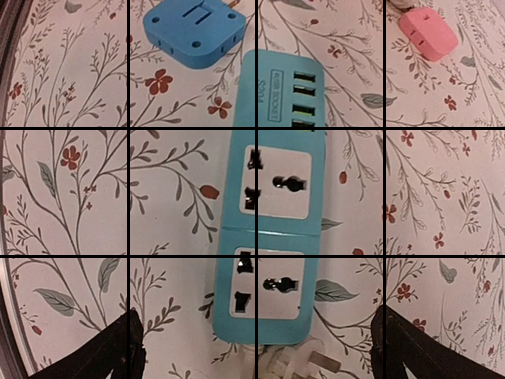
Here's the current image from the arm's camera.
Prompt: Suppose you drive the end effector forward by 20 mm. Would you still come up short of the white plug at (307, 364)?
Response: nope

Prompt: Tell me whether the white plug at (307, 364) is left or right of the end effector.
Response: right

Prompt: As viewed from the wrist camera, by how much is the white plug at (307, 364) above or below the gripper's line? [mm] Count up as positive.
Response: -54

